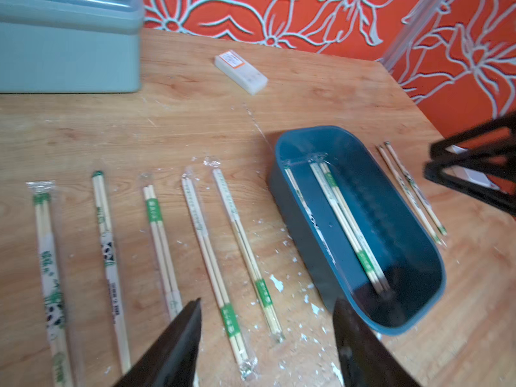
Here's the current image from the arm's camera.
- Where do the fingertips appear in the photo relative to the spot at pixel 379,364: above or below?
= above
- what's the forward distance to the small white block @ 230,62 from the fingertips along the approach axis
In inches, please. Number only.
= 16.1
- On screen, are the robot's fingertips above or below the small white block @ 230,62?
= below
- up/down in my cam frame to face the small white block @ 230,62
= up
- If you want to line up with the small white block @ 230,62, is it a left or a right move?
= left
